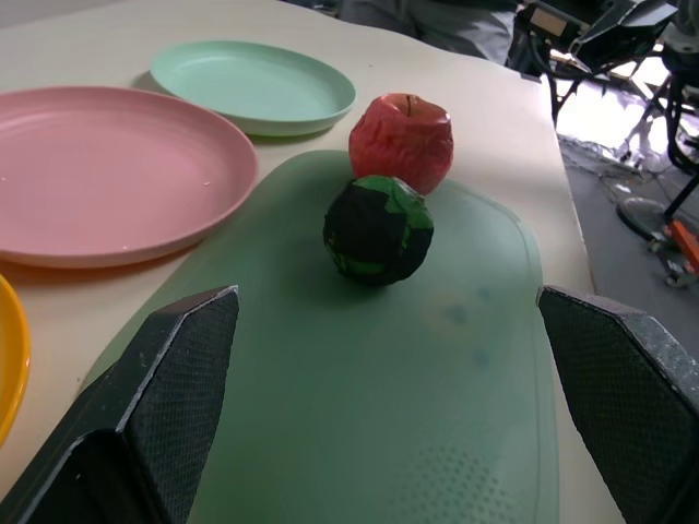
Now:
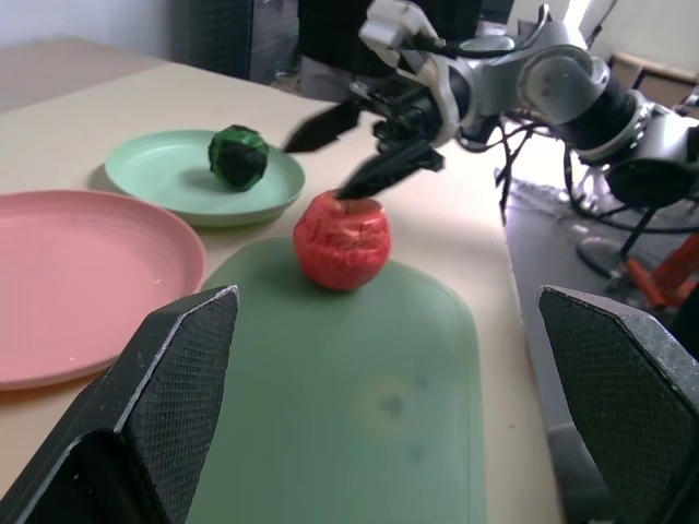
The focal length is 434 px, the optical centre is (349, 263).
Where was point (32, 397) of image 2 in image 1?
[89, 279]
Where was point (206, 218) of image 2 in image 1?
[257, 125]
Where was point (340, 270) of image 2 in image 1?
[399, 177]
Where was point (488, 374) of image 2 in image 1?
hidden
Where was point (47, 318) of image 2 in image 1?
[100, 207]
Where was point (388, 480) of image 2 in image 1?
[453, 383]
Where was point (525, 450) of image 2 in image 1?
hidden
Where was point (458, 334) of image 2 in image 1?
[520, 253]
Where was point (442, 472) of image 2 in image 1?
[509, 379]
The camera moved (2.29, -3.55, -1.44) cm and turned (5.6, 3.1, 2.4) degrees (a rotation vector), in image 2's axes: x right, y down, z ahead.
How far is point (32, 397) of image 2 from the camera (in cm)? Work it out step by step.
Match in image 1: (89, 279)
Lens distortion: small
Without the rotation = (89, 279) rotated by (-5.6, -3.1, -2.4) degrees = (55, 335)
Disparity in y = 335 − 397 = -62 px
Pixels from centre = 335 − 263 = 72 px
Depth = (focal length × move down − pixels from centre × move ahead) / disparity = (434 × (-3.55) − 72 × (-1.44)) / (-62) = (-1540.7 − (-103.68)) / (-62) = -1437.02 / (-62) = 23.2 cm
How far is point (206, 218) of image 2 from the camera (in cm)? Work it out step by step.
Match in image 1: (257, 125)
Lens distortion: small
Without the rotation = (257, 125) rotated by (-5.6, -3.1, -2.4) degrees = (230, 173)
Disparity in y = 173 − 218 = -45 px
Pixels from centre = 173 − 263 = -90 px
Depth = (focal length × move down − pixels from centre × move ahead) / disparity = (434 × (-3.55) − (-90) × (-1.44)) / (-45) = (-1540.7 − 129.6) / (-45) = -1670.3 / (-45) = 37.1 cm
